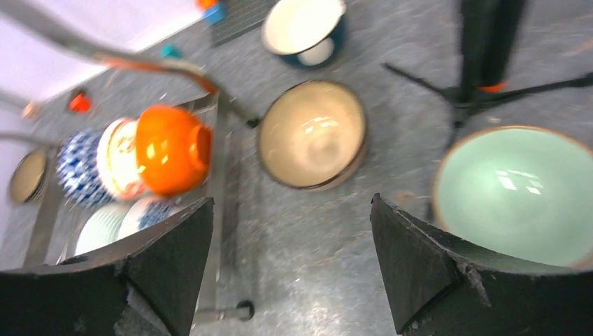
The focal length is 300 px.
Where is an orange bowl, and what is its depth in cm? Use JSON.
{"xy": [173, 138], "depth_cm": 33.6}
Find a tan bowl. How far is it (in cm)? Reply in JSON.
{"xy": [312, 146], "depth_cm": 38.7}
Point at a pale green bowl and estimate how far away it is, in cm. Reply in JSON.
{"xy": [513, 185], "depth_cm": 26.7}
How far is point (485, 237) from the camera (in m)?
0.267
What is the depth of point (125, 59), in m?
0.248
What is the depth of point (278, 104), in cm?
36.5
